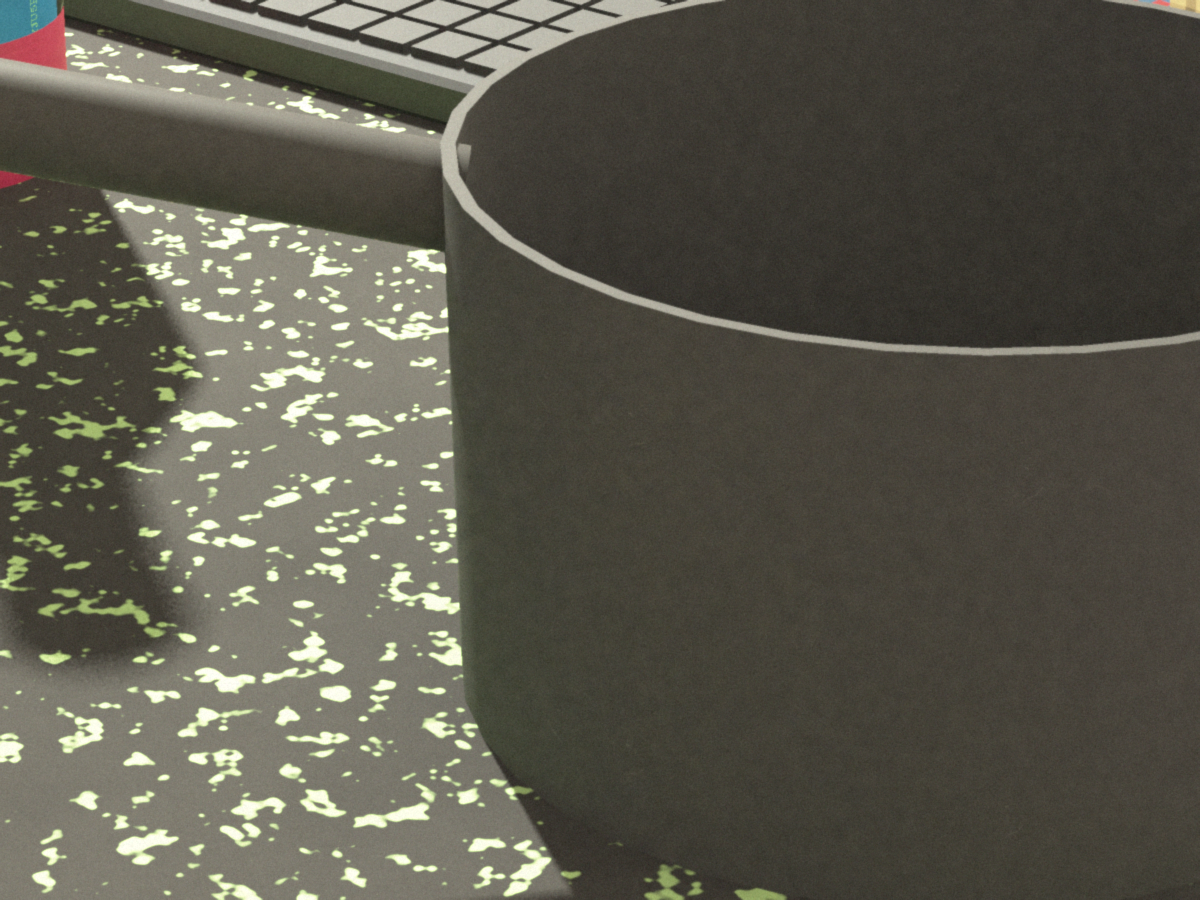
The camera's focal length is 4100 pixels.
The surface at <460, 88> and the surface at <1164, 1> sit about 113.0 in from each other.
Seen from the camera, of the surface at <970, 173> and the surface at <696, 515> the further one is the surface at <970, 173>.
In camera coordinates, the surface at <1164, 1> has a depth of 154.3 in.
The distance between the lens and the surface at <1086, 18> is 34.9 in.
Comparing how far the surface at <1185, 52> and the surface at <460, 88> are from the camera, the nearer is the surface at <1185, 52>.
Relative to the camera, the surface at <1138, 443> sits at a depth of 28.6 in.
